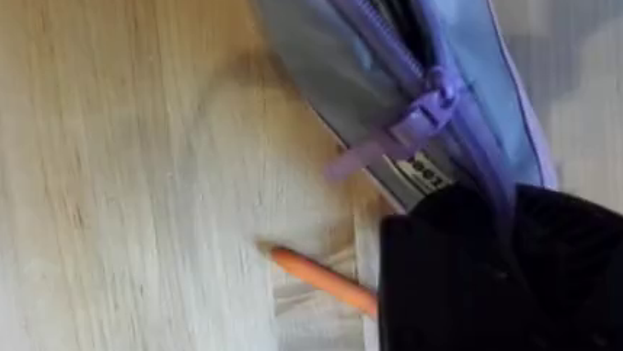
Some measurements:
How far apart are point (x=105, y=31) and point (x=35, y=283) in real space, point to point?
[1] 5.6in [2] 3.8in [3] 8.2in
1
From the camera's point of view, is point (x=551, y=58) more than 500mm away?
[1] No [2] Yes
1
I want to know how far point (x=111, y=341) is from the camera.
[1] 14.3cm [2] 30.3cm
2
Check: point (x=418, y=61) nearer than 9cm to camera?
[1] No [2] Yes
1
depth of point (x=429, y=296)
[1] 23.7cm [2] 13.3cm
2
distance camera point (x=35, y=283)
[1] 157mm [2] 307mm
2
